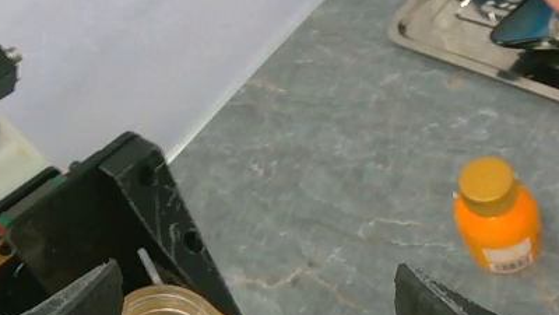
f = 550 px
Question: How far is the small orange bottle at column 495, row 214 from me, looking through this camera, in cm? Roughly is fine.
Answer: 41 cm

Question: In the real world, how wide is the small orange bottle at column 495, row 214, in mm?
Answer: 60 mm

